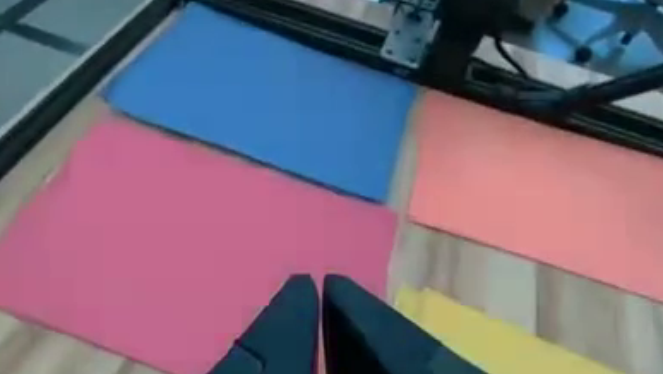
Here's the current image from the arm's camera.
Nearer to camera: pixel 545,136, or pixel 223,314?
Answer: Pixel 223,314.
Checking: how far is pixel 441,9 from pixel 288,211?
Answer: Just about 0.334 m.
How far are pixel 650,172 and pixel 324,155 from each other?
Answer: Around 0.421 m, point to point.
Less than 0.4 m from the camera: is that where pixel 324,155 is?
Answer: no
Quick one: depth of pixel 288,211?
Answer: It's roughly 0.537 m from the lens.
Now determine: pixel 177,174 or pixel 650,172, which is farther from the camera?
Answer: Pixel 650,172.
